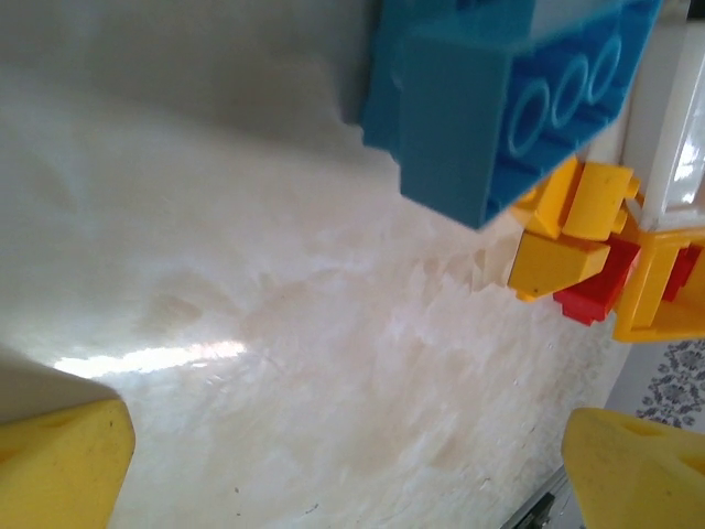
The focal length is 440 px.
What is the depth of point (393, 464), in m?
0.20
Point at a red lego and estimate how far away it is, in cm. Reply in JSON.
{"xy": [588, 300], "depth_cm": 25.6}
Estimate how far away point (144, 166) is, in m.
0.08
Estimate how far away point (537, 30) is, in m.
0.07
